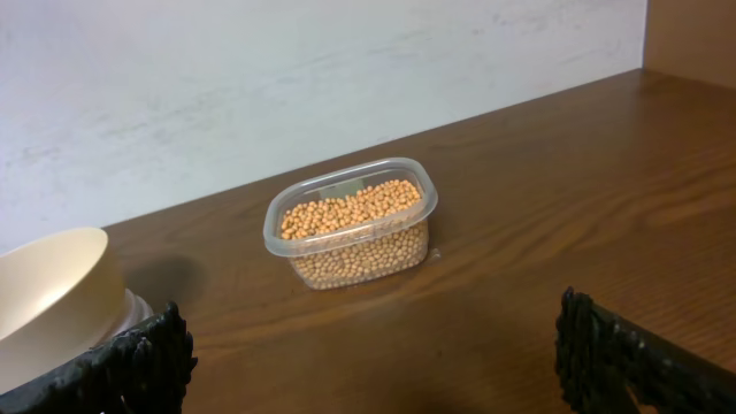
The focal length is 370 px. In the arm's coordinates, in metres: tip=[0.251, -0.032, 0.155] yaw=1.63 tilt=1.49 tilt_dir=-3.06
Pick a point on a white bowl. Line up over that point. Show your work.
White bowl: pixel (41, 327)
Spot straight below the gripper: below the image
Error right in the image ≈ -0.250 m
Error up in the image ≈ 0.116 m
Image right, in the arm's axes = (cos(yaw), sin(yaw)) = (cos(1.63), sin(1.63)) = (-0.059, 0.998)
Image up, in the arm's axes = (-sin(yaw), cos(yaw)) = (-0.998, -0.059)
Move = error right × image right + error up × image up = -0.250 × (-0.059, 0.998) + 0.116 × (-0.998, -0.059) = (-0.101, -0.256) m
Goal = tip + move = (0.251, -0.032) + (-0.101, -0.256) = (0.150, -0.288) m
Length of the move = √((-0.101)² + (-0.256)²) = 0.275 m
Lined up to begin with (within 0.02 m)? 0.275 ≥ 0.02, so no
